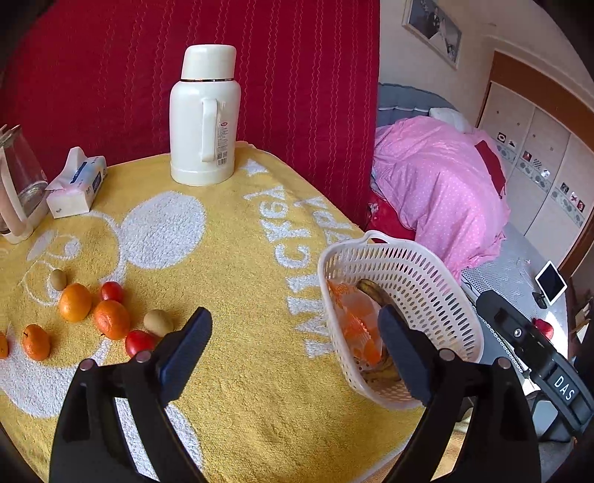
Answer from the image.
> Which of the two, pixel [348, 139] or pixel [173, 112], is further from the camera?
The farther one is pixel [348, 139].
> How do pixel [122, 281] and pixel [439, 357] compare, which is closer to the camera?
The nearer one is pixel [439, 357].
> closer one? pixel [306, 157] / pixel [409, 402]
Pixel [409, 402] sits closer.
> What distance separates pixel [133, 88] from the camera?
The depth is 46.1 cm.
